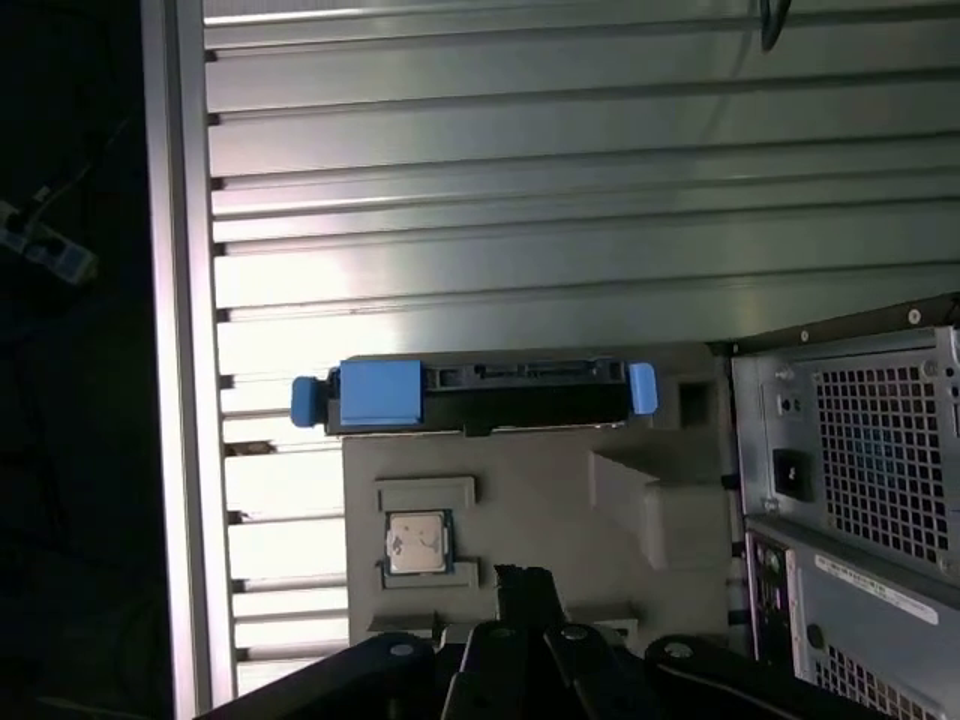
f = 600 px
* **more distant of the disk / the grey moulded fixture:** The grey moulded fixture.
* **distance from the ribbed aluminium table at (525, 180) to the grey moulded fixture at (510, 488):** 18.3 centimeters.
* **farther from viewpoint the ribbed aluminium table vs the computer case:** The ribbed aluminium table.
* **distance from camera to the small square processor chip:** 33.1 centimeters.
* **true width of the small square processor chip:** 3.6 centimeters.
